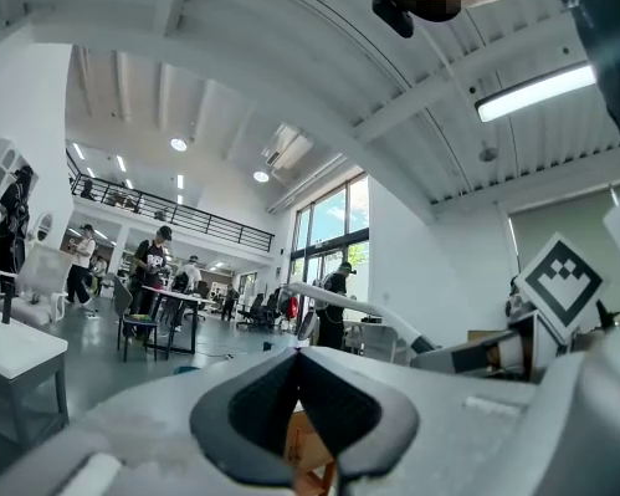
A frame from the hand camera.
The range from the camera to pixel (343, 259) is 4.37 m.
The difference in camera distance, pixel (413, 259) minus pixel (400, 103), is 1.53 m.
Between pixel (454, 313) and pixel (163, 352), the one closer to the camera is pixel (163, 352).
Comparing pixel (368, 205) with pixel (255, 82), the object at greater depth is pixel (368, 205).
